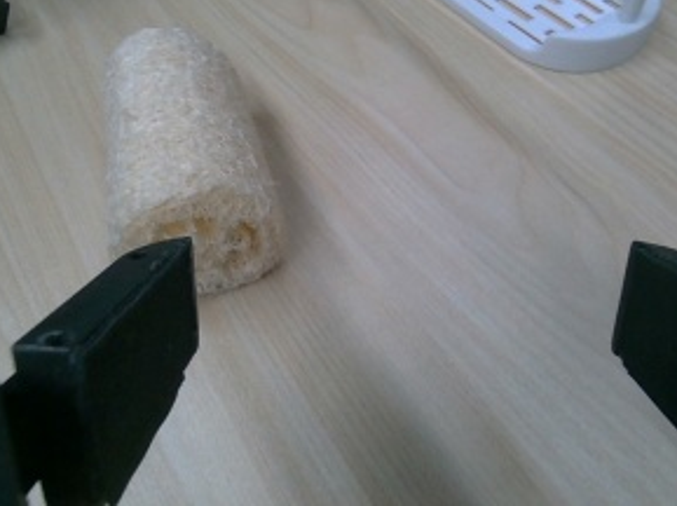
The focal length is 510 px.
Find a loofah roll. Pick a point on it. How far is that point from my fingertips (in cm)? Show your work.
Where the fingertips would meet: at (395, 254), depth ≈ 11.2 cm
Loofah roll: at (188, 172), depth ≈ 13.2 cm
Ahead = object depth - fingertip depth = 13.2 - 11.2 = 2.0 cm
Right of the fingertips ≈ -5.2 cm
Down from the fingertips ≈ -2.0 cm
Distance = sqrt(ahead^2 + right^2 + down^2) = sqrt(2.0^2 + (-5.2)^2 + (-2.0)^2) = 5.9 cm
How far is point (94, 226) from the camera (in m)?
0.186
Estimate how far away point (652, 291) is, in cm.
8.4
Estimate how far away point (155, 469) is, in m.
0.139
